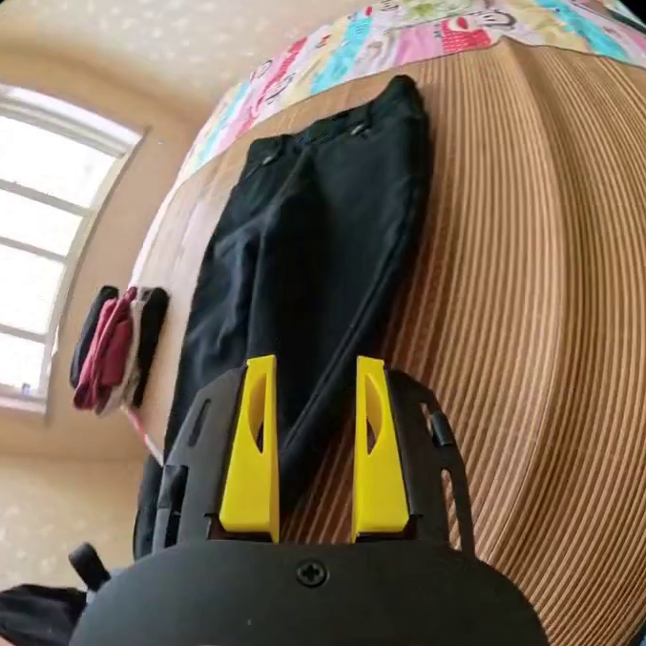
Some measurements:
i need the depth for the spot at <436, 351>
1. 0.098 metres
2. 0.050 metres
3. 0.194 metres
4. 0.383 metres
3
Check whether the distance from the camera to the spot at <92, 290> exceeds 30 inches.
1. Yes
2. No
1
